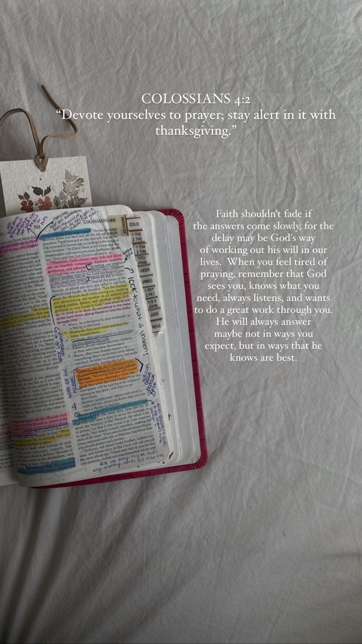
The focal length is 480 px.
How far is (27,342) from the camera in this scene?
0.43 m

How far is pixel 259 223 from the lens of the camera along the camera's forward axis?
48 cm

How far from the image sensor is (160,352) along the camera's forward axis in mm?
460

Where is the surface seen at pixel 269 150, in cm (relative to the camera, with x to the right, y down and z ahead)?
(9, -17, 48)

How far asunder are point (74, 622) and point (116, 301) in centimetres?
32

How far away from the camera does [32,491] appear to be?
47 cm

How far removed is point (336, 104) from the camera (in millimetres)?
484

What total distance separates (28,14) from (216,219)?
0.27m

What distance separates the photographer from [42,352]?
43 centimetres

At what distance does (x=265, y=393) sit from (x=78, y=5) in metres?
0.43

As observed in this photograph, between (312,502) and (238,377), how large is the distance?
146 mm

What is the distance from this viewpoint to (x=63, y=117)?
1.55 ft

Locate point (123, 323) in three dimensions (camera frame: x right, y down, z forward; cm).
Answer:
(-5, 0, 44)

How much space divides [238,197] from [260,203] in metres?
0.02

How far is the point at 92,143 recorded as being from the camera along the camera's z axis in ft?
1.55

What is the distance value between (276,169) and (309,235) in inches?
2.9

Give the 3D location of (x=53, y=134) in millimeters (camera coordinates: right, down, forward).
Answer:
(-120, -177, 454)

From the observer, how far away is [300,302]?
1.58 feet
